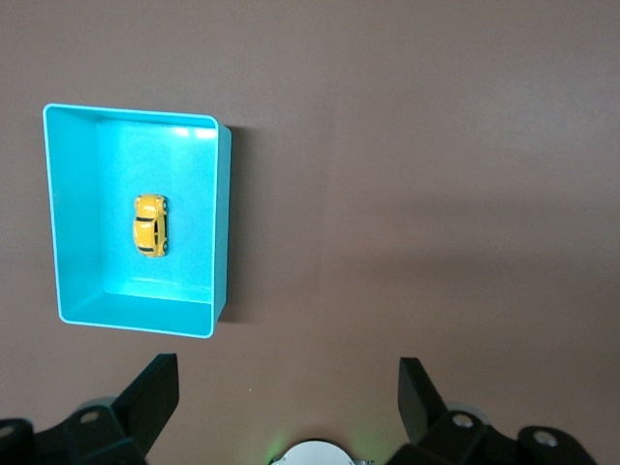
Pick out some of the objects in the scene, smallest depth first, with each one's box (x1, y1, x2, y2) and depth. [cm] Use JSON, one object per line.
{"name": "yellow toy car", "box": [134, 194, 168, 258], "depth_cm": 60.0}
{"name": "blue plastic bin", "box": [44, 104, 232, 338], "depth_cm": 61.6}

